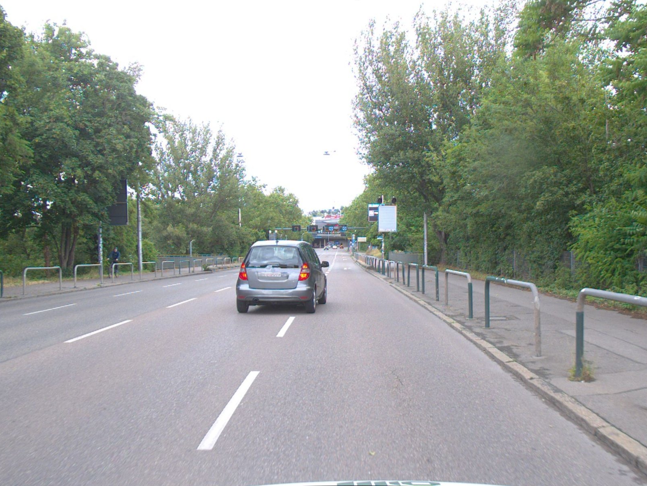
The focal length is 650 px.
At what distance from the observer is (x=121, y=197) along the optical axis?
39.6 m

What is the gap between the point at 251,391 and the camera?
22.3ft

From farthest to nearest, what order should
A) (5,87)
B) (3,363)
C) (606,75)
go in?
(5,87) > (606,75) > (3,363)

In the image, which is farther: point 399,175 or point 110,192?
point 399,175

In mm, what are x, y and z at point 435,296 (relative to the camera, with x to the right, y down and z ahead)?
(3302, 1505, 19153)

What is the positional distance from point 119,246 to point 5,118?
90.2 feet

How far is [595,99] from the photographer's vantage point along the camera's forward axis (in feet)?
80.1

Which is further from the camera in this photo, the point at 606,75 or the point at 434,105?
the point at 434,105

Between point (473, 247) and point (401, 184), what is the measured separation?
379 inches

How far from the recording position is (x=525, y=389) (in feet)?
22.7

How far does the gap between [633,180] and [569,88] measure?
255 inches

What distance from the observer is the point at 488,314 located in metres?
13.4

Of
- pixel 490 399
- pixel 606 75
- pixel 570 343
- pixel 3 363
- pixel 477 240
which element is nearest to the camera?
pixel 490 399

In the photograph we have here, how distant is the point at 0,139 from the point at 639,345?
67.3 ft

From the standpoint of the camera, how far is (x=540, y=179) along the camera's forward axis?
2041 cm

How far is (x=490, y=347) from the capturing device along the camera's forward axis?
368 inches

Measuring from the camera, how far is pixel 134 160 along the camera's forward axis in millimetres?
36693

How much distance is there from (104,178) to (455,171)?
675 inches

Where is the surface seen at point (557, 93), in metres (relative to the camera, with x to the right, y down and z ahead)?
(7.80, -4.73, 21.38)

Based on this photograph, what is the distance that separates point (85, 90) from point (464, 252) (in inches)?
1023

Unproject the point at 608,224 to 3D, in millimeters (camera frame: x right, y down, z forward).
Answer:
(7543, -460, 16963)

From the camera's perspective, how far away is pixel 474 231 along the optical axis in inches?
1399

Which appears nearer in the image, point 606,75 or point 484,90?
point 606,75
